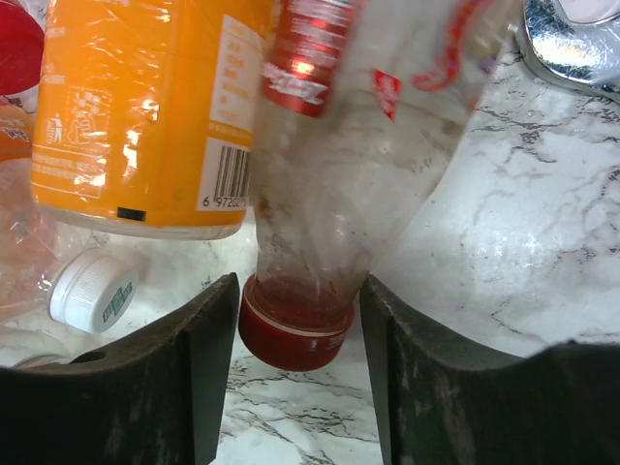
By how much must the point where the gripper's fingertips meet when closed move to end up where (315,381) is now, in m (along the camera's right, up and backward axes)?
(0.007, -0.046, -0.021)

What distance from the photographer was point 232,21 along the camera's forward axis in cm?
9.9

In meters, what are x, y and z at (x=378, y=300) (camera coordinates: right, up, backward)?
(0.020, -0.020, -0.114)

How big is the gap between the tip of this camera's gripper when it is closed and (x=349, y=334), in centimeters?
3.3

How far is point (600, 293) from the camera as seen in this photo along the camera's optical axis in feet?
0.442

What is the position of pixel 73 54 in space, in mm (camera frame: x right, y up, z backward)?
(-59, 44, -92)

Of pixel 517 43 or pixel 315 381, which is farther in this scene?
pixel 315 381

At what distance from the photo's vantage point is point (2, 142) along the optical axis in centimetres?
13.5

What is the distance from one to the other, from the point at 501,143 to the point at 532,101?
0.64 inches

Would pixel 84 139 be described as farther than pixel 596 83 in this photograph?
No

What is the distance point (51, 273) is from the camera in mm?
153

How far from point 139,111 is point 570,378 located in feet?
0.322

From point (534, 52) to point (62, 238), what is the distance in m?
0.210

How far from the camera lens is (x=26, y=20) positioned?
4.98 inches

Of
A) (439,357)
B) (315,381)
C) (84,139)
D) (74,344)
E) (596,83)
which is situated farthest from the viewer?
(74,344)

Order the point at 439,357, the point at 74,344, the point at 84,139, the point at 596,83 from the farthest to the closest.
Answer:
the point at 74,344
the point at 596,83
the point at 84,139
the point at 439,357

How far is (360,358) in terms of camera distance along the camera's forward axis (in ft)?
0.535

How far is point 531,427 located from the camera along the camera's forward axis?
0.039 m

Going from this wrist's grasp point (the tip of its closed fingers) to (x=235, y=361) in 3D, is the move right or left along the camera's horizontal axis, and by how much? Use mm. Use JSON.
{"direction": "left", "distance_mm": 30}

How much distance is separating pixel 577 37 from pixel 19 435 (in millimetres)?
160

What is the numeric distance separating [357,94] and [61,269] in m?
0.122

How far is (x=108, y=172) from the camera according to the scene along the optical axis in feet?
0.306

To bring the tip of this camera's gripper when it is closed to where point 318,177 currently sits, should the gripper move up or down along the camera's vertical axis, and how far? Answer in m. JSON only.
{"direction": "up", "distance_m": 0.038}

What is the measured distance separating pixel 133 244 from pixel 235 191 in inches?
3.38

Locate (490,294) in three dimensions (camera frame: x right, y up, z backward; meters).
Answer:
(0.067, -0.023, -0.144)

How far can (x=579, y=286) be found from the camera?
136mm
